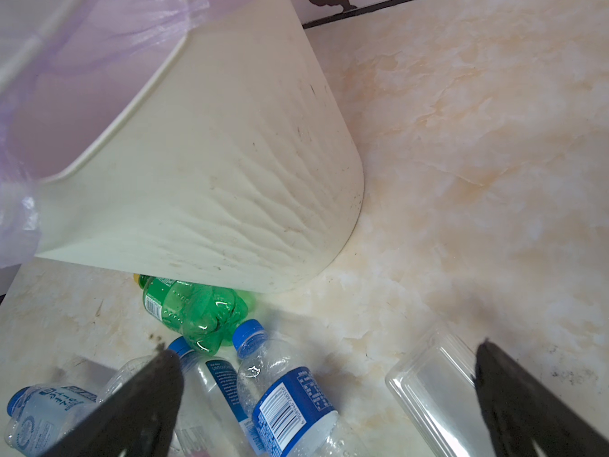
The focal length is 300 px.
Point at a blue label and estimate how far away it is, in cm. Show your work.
Position in the image: (292, 404)
Edges: (264, 394), (305, 432)
Apparent size = sqrt((305 - 264)^2 + (432 - 394)^2) = 56 px
Actual size ≈ 4.0 cm
Depth = focal length * actual size / apparent size = 300 * 4.0 / 56 = 21.4 cm
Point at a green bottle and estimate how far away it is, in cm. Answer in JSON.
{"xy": [202, 311], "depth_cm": 29.8}
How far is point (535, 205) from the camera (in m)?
0.264
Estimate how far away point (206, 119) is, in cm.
14.0
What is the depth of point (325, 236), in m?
0.280
